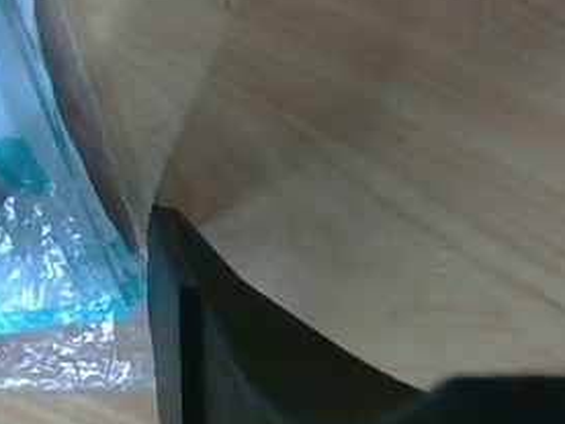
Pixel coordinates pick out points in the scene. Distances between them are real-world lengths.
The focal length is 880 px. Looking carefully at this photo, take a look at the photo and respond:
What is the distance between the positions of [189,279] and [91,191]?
0.137ft

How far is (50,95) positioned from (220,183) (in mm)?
31

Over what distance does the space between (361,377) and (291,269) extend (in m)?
0.073

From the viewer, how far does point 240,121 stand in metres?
0.136

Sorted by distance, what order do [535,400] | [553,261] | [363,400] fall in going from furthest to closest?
1. [553,261]
2. [363,400]
3. [535,400]

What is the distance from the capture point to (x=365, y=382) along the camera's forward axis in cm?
8.1

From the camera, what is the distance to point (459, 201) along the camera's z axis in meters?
0.143

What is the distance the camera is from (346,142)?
137 mm

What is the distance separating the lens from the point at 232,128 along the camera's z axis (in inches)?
5.39

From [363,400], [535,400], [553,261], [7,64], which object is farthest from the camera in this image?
[553,261]

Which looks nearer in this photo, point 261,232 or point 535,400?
point 535,400

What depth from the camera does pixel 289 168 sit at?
14.1 cm

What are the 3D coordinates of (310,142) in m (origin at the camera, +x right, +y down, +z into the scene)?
(0.004, -0.011, 0.138)

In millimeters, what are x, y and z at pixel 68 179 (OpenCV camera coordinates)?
(-35, -5, 140)

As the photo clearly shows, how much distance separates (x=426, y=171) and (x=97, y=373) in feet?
0.255

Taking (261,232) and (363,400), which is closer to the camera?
(363,400)

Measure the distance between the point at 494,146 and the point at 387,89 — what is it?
1.8cm

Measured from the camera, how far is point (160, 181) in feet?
0.475

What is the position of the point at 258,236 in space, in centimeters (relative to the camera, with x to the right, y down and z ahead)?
(-0.4, 0.4, 15.1)

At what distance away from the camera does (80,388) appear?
0.179 meters

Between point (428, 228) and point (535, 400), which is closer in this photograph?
point (535, 400)

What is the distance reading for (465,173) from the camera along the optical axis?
0.139m
